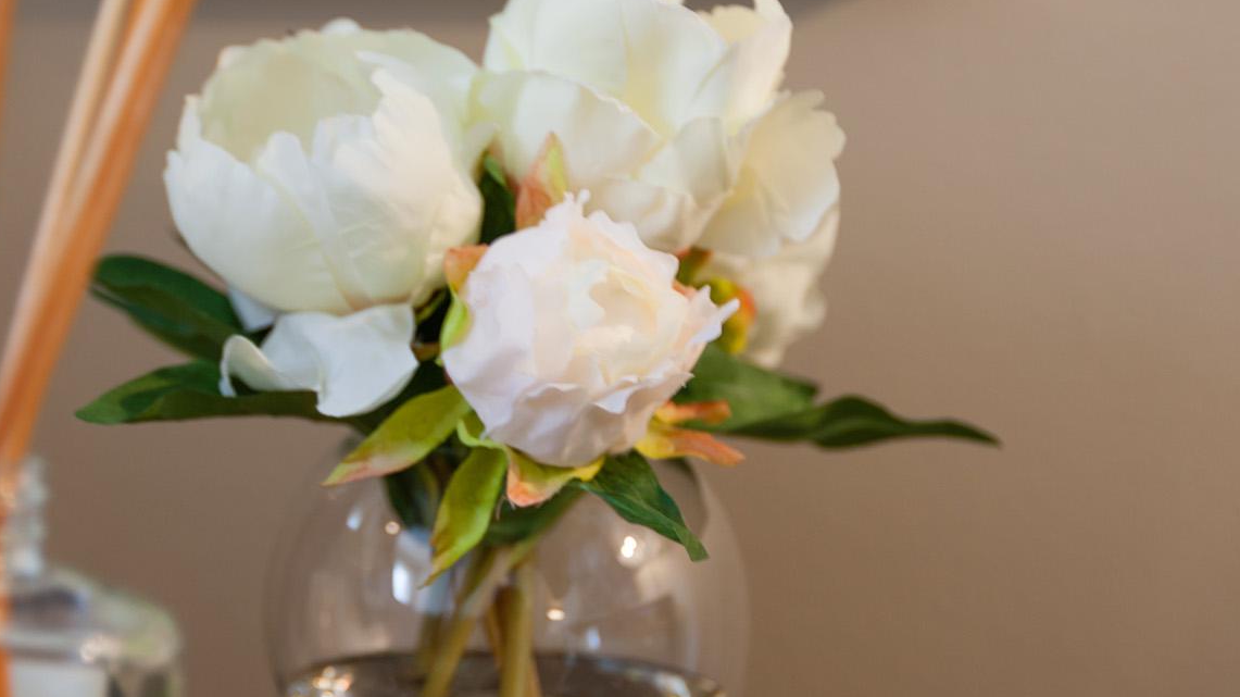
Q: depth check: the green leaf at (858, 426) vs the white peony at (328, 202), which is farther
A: green leaf
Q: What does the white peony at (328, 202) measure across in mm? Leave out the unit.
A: 78
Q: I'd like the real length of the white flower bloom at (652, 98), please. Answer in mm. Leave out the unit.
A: 96
